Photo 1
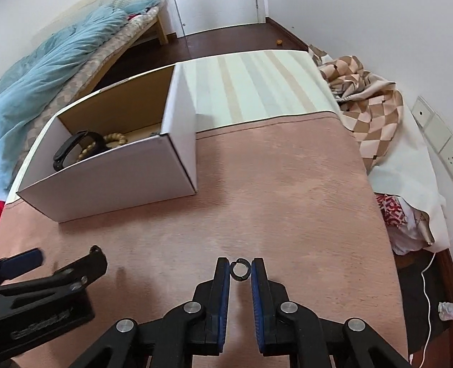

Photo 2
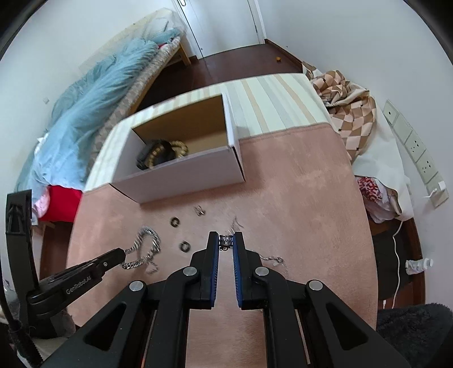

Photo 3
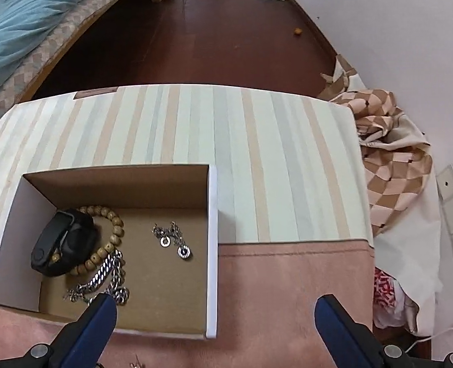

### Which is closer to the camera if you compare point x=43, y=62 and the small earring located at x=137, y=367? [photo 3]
small earring located at x=137, y=367

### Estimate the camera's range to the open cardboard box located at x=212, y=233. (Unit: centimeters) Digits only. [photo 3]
15.9

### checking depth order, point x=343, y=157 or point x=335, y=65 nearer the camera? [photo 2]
point x=343, y=157

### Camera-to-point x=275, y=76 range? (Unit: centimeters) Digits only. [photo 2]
34.7

